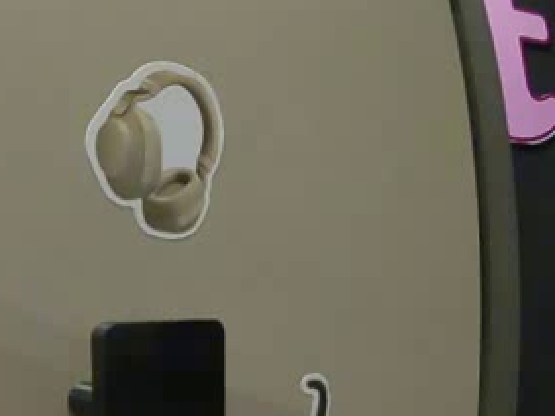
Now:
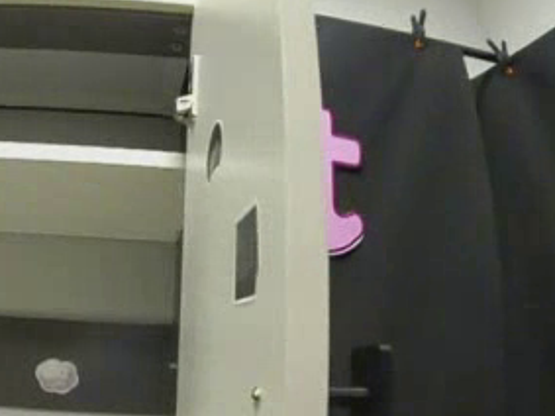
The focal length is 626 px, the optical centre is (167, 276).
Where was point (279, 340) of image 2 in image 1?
moved
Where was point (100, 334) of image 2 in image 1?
hidden
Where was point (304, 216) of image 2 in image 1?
moved
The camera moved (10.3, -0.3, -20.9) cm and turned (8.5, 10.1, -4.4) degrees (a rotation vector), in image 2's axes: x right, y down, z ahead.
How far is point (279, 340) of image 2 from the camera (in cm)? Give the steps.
Match in image 1: it moved, so can't triangulate
Depth by eye ~ 22.2 cm
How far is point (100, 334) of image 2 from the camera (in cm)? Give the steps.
Match in image 1: hidden, so can't triangulate
Depth by eye ~ 78.1 cm
